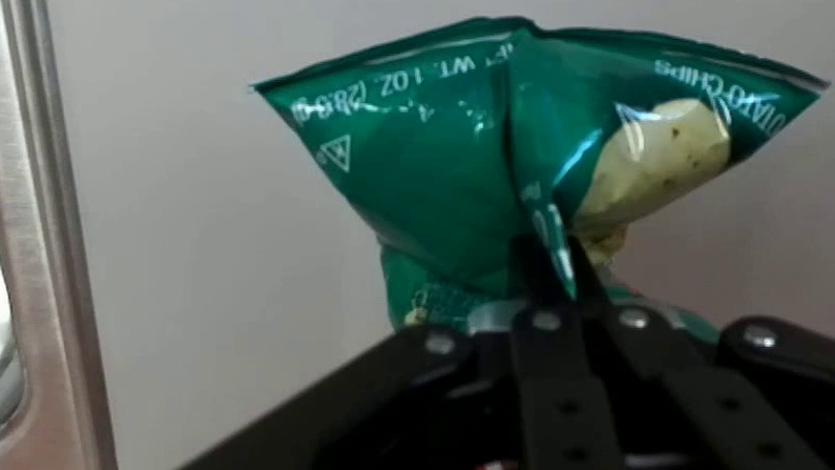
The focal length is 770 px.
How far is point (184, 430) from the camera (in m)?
0.363
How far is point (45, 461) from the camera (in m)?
0.354
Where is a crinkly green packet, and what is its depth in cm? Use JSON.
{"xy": [496, 129], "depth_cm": 14.6}
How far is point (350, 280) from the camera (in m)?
0.332
